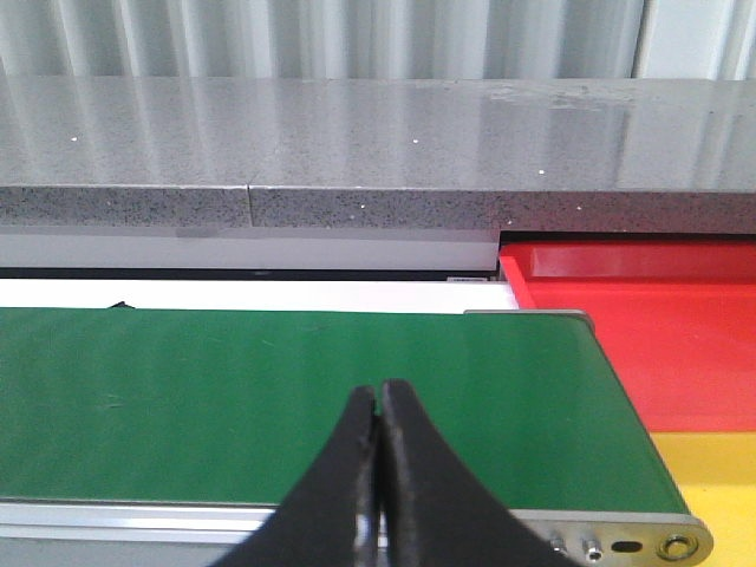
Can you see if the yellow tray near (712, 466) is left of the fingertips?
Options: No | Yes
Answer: No
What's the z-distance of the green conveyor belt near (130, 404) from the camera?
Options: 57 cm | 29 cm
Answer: 29 cm
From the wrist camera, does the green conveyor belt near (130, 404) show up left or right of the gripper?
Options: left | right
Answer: left
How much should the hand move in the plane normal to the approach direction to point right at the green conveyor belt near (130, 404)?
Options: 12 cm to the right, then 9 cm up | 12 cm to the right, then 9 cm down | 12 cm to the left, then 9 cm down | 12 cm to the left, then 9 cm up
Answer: 12 cm to the left, then 9 cm down
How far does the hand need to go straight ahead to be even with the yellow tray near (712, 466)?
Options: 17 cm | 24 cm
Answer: 17 cm
